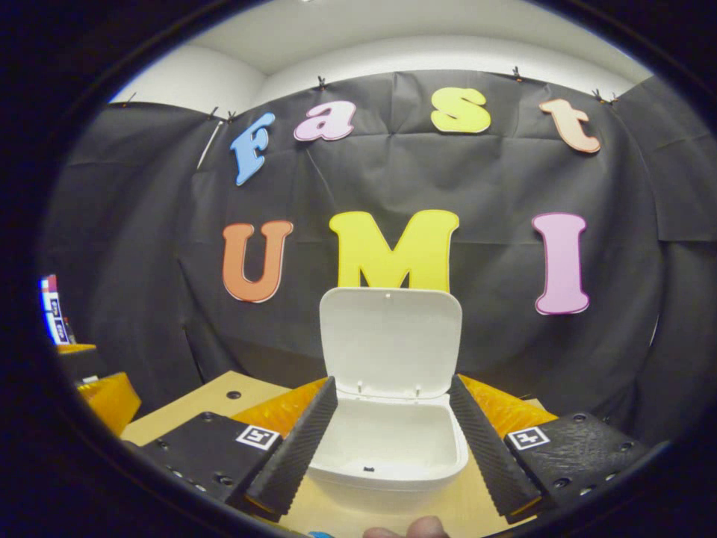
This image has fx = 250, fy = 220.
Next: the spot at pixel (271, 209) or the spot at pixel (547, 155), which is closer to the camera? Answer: the spot at pixel (547, 155)
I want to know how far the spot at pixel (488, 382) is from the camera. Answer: roughly 20.6 inches
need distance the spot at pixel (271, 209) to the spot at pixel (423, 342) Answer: roughly 27.8 inches
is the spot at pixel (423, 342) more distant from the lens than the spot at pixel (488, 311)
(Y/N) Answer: N
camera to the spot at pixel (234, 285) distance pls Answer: roughly 30.6 inches
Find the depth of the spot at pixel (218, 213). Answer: roughly 31.9 inches
